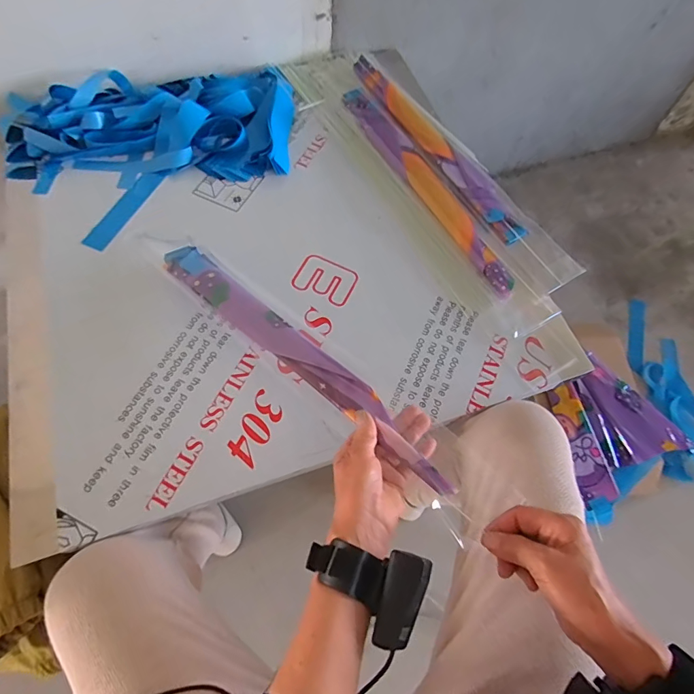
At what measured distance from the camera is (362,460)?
1.329 ft

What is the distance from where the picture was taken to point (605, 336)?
1.05 m

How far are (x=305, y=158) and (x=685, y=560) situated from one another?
46.90 inches

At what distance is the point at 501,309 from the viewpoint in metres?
0.63

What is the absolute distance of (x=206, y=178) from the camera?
2.364 ft

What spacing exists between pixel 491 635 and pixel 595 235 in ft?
3.89

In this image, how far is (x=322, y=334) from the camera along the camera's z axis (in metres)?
0.60

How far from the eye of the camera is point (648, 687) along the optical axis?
0.30 metres

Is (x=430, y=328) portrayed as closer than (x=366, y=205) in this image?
Yes

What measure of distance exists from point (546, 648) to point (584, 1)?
129.1 cm

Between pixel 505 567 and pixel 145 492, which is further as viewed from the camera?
pixel 145 492

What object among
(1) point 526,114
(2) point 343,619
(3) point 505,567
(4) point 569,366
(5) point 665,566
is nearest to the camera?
(2) point 343,619

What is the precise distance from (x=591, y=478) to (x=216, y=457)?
768mm

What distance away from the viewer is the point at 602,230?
1259 mm

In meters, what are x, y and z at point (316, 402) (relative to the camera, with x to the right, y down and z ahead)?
(-0.042, 0.074, 0.559)

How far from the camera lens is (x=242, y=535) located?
881 mm

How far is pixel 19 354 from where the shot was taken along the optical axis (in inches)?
22.67

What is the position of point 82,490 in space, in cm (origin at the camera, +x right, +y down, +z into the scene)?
(-32.1, 17.4, 50.6)

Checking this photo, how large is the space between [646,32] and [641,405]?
939 mm

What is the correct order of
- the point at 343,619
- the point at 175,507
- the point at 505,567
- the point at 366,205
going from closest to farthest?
the point at 343,619 → the point at 505,567 → the point at 175,507 → the point at 366,205

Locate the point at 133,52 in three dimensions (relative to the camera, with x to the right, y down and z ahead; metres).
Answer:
(-0.431, -0.594, 0.840)

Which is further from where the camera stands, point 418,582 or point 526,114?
point 526,114

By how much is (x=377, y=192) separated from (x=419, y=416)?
1.414ft
